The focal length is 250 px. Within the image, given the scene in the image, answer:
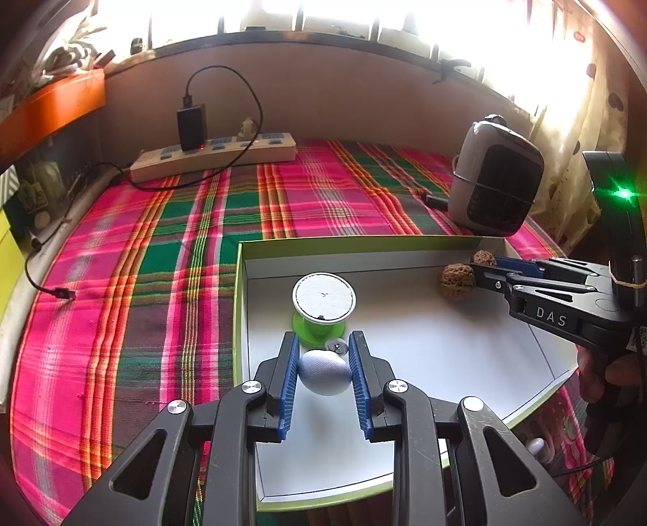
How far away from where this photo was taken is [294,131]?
0.410 metres

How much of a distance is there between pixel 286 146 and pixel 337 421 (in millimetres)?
332

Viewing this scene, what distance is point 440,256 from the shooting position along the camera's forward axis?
19.7 cm

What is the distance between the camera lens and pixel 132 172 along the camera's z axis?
262mm

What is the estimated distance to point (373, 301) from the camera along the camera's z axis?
0.568 ft

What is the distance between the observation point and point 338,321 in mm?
124

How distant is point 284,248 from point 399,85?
1.448 ft

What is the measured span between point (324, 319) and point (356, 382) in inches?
1.56

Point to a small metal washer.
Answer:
[336, 345]

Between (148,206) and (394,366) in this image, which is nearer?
(394,366)

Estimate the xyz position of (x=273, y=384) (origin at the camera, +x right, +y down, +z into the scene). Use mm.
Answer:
(-17, 37, 78)

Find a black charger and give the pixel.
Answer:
[192,128]

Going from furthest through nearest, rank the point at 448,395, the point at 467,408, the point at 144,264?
the point at 144,264 > the point at 448,395 > the point at 467,408

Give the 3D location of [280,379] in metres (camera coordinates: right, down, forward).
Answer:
(-0.015, 0.036, 0.081)

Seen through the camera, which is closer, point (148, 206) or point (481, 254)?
point (481, 254)

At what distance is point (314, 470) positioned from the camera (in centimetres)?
9.6

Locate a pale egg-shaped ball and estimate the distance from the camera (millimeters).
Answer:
(325, 374), 101 millimeters

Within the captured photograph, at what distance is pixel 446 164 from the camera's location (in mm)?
447

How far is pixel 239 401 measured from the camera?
0.068 meters

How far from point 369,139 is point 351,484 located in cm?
52.8
